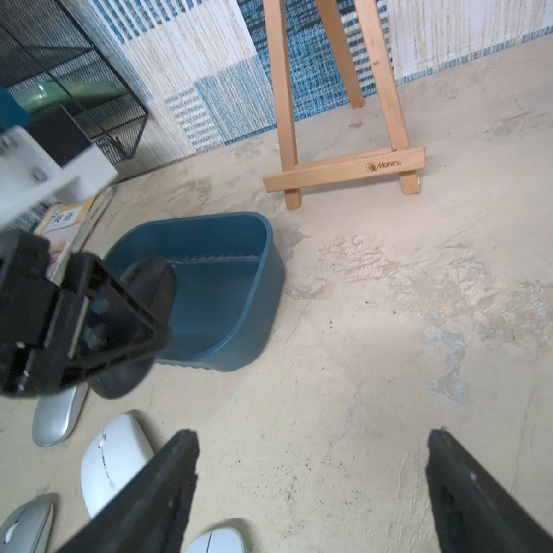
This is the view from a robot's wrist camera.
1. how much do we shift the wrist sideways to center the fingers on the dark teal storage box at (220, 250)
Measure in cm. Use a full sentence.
Centering the tool tip on the dark teal storage box at (220, 250) calls for a sideways translation of 12.4 cm to the left.
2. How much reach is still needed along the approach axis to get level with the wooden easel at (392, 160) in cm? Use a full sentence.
The approach depth from the fingertips to the wooden easel at (392, 160) is about 28.9 cm.
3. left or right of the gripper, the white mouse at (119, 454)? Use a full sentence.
Relative to the end effector, the white mouse at (119, 454) falls on the left.
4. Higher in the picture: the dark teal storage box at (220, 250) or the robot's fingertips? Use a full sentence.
In the picture, the dark teal storage box at (220, 250) appears higher than the robot's fingertips.
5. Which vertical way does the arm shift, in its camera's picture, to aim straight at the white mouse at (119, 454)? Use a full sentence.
To face the white mouse at (119, 454) head-on, the arm should shift in its camera frame down.
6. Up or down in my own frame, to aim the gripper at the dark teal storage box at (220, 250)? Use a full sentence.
To aim directly at the dark teal storage box at (220, 250), the end effector must shift, in its own frame, down.
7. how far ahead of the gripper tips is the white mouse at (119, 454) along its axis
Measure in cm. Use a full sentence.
Counting only the direction the gripper points, the white mouse at (119, 454) is ahead of the jaw tips by 12.3 cm.
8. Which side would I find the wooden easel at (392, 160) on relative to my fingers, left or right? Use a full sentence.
Relative to my fingers, the wooden easel at (392, 160) is on my right.
